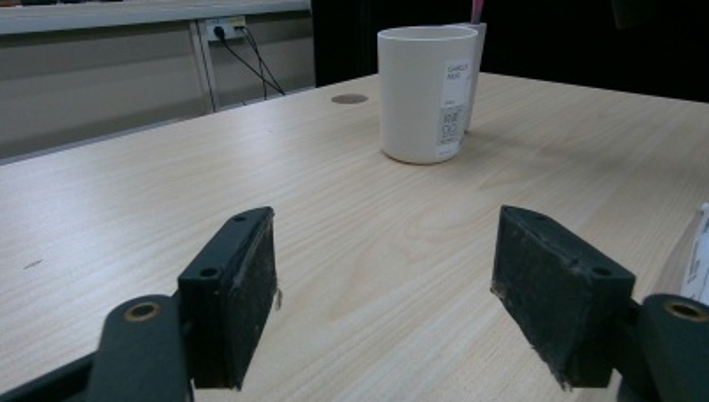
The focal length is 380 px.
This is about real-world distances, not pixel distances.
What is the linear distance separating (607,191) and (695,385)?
26.1 centimetres

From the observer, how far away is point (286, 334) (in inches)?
6.50

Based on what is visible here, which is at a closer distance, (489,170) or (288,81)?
(489,170)

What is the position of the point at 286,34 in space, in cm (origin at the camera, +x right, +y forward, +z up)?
(-29.4, 166.3, 72.2)

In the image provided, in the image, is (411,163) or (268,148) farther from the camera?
(268,148)

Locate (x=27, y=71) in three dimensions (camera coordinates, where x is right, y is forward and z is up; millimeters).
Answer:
(-980, 1143, 388)

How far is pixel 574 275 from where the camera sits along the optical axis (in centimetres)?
6.9

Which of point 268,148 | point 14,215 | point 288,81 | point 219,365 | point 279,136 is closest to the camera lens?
point 219,365

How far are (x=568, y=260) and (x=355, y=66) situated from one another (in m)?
1.445

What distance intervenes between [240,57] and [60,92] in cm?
63.9

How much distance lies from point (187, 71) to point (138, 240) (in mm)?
1448

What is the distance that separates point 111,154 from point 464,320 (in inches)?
13.49

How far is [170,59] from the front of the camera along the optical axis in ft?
4.638

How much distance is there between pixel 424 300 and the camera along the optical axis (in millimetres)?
180

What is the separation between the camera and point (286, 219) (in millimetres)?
247

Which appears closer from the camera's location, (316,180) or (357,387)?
(357,387)

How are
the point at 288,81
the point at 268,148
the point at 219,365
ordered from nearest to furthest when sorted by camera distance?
the point at 219,365 → the point at 268,148 → the point at 288,81

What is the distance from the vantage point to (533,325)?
0.274ft

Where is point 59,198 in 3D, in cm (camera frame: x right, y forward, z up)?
(-21.7, 27.9, 0.2)

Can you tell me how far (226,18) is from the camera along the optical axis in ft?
4.849

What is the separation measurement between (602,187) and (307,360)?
241 millimetres

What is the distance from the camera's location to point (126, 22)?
4.089 ft

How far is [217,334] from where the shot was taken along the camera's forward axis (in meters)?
0.069
